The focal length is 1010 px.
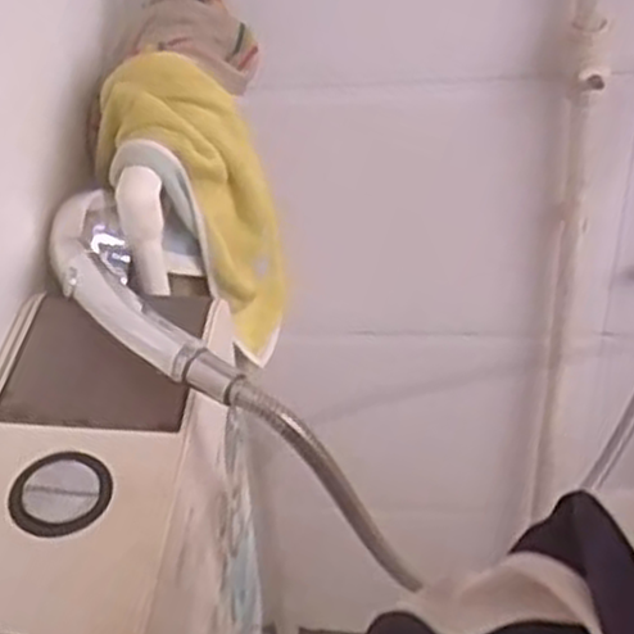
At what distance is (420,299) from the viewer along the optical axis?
1.061 meters

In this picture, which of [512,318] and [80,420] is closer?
[80,420]

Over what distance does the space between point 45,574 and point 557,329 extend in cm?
71.5

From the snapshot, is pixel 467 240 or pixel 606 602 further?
pixel 467 240

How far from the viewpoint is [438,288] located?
1.047 meters

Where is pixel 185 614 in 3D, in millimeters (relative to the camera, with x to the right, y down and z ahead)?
(-76, 171, 582)

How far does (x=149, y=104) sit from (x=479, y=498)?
77.1cm

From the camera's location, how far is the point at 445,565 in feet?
4.259

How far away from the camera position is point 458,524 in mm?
1282

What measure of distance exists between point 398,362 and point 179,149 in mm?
537

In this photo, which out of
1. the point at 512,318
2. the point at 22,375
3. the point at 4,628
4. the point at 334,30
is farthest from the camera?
the point at 512,318

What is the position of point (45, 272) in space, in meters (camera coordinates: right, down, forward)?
(-0.181, -0.030, 0.656)

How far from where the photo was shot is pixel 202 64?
0.691m

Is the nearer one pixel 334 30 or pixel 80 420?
pixel 80 420

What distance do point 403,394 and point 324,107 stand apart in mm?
381

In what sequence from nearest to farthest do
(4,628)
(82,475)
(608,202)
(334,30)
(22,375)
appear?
(4,628)
(82,475)
(22,375)
(334,30)
(608,202)

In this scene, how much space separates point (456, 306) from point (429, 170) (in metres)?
0.181

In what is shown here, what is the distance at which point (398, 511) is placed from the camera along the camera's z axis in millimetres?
1285

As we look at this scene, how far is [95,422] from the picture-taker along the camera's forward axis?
1.828ft

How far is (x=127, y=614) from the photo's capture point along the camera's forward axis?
474 millimetres

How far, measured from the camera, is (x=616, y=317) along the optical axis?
42.07 inches

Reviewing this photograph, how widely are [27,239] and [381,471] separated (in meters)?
0.680

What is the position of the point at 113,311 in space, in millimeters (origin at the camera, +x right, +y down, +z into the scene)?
(-120, -3, 585)
